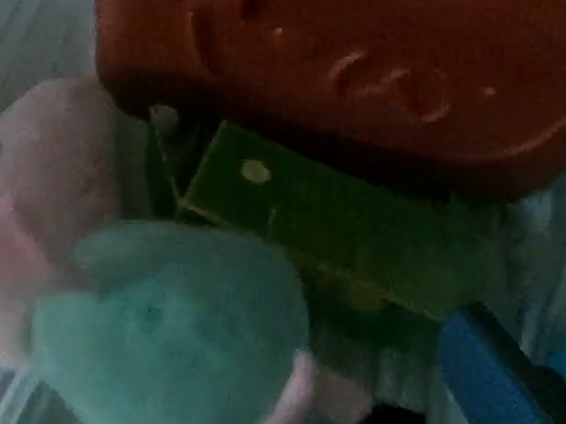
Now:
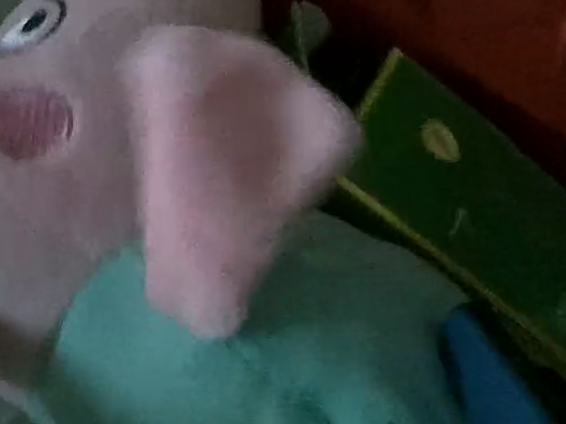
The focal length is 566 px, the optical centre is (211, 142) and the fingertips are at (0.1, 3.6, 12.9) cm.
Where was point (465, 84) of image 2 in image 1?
[279, 125]
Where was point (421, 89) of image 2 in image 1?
[242, 141]
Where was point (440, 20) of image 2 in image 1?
[247, 92]
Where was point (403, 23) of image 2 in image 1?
[226, 98]
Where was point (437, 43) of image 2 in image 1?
[251, 105]
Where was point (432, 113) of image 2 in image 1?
[249, 155]
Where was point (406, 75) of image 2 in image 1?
[230, 134]
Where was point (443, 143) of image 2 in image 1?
[257, 172]
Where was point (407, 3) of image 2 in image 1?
[226, 85]
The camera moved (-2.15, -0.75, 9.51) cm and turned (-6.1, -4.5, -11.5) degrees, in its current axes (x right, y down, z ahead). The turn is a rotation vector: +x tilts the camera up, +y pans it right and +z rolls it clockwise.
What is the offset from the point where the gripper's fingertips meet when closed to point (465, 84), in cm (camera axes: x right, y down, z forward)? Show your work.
Same point in image 1: (279, 125)
Lens distortion: too large to triangulate
Depth ≈ 15.3 cm
Right of the camera ≈ 7.4 cm
Down from the camera ≈ -1.7 cm
Offset = (right, down, depth) - fingertips = (7.4, -1.7, 15.3) - (0.1, 3.6, 12.9) = (7.3, -5.3, 2.4) cm
Between the fingers? no
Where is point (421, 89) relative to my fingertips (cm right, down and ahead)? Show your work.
Same point in image 1: (242, 141)
Lens distortion: too large to triangulate
Depth ≈ 14.5 cm
Right of the camera ≈ 5.7 cm
Down from the camera ≈ -1.4 cm
Offset = (right, down, depth) - fingertips = (5.7, -1.4, 14.5) - (0.1, 3.6, 12.9) = (5.6, -5.0, 1.6) cm
Between the fingers? no
